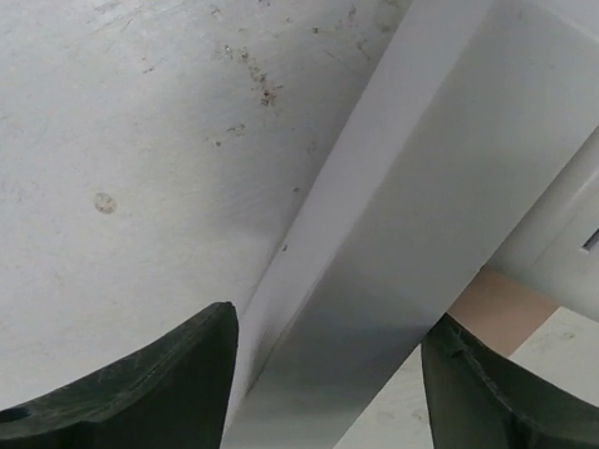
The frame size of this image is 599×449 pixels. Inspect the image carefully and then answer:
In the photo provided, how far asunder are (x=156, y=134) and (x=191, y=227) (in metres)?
0.031

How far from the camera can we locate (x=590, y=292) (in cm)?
11.4

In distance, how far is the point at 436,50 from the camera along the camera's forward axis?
0.101m

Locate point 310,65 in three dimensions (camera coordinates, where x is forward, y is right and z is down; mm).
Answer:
(151, 3, -43)

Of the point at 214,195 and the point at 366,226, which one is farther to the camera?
the point at 214,195

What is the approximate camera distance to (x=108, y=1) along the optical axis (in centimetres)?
14.5

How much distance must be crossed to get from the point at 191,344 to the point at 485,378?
0.194ft

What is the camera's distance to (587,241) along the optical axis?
108 millimetres

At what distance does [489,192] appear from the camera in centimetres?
10.2

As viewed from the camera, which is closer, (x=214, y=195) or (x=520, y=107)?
(x=520, y=107)

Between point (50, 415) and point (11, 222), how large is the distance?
0.385 feet

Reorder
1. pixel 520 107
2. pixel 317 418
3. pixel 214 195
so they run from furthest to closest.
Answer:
1. pixel 214 195
2. pixel 317 418
3. pixel 520 107

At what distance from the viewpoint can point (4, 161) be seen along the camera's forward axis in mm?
167

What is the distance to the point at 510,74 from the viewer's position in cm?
9.1

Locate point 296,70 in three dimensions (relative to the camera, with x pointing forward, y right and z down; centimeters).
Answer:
(15.2, 0.0, -4.2)

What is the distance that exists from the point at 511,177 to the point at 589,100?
1.9 cm

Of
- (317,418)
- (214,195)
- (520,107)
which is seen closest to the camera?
(520,107)

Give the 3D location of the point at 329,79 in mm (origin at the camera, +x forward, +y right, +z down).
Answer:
(152, 9, -40)

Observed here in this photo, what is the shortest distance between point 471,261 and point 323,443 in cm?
6.9

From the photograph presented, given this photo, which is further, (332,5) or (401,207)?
(332,5)

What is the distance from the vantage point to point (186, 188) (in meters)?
0.169

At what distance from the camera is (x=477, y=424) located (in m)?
0.080
